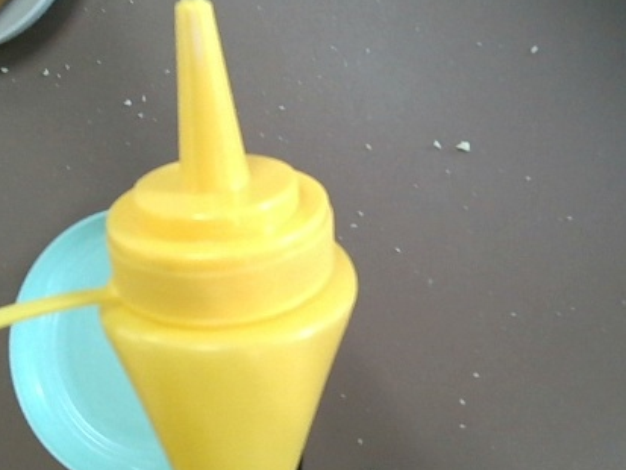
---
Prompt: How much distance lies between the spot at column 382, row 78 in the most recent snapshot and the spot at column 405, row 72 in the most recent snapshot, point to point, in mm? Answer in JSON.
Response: {"result_mm": 16}

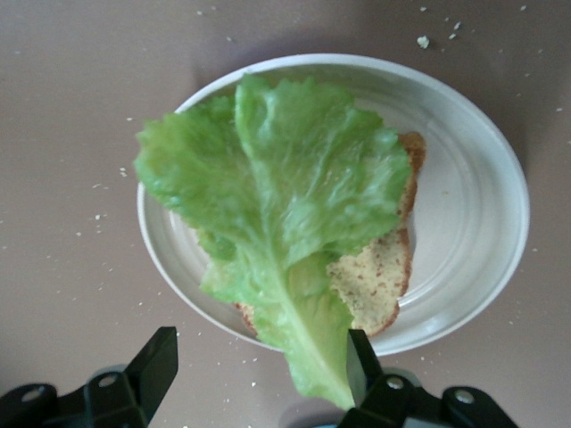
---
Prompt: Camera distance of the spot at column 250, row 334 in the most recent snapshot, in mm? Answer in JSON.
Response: {"result_mm": 251}

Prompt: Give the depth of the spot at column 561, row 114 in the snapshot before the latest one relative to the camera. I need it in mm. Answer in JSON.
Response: {"result_mm": 388}

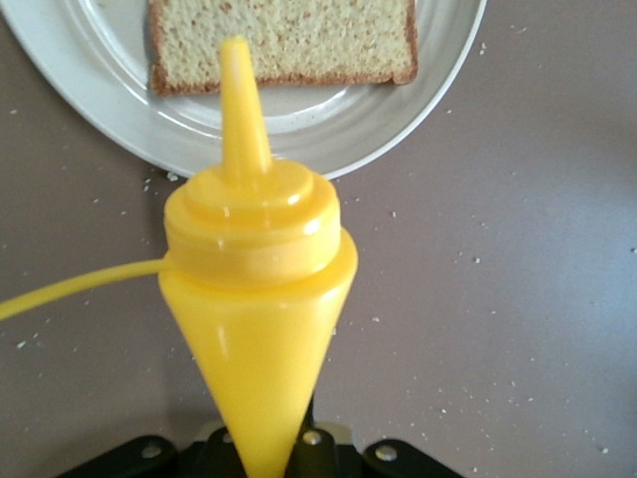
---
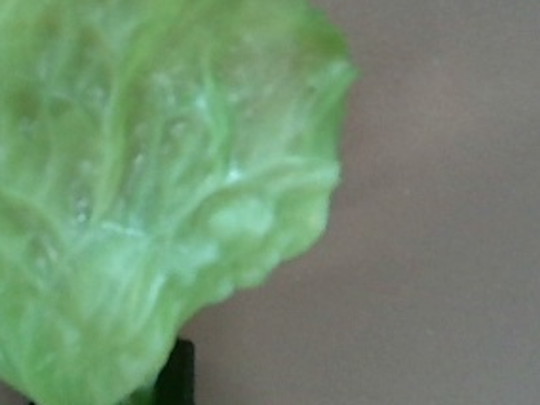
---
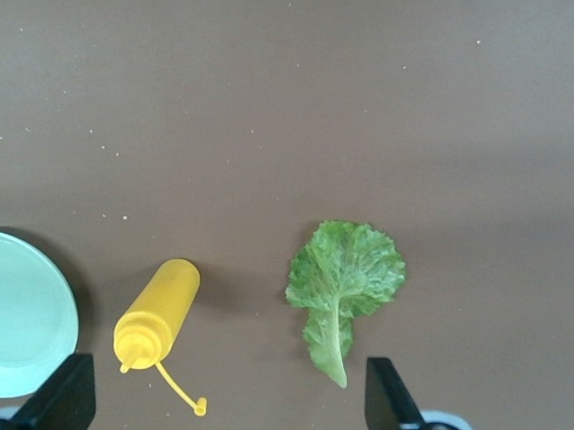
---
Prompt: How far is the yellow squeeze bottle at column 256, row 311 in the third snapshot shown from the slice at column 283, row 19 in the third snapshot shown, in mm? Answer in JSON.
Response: {"result_mm": 144}

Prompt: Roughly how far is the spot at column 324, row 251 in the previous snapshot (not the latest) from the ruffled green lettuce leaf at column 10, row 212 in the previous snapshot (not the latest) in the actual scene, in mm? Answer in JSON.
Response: {"result_mm": 69}

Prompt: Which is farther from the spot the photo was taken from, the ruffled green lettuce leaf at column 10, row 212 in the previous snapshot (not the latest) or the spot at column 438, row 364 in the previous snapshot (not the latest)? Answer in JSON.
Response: {"result": "spot at column 438, row 364 in the previous snapshot (not the latest)"}

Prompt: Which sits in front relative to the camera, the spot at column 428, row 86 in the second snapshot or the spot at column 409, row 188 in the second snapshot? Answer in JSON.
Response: {"result": "spot at column 428, row 86 in the second snapshot"}

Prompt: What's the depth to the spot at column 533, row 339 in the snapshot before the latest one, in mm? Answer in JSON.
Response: {"result_mm": 178}

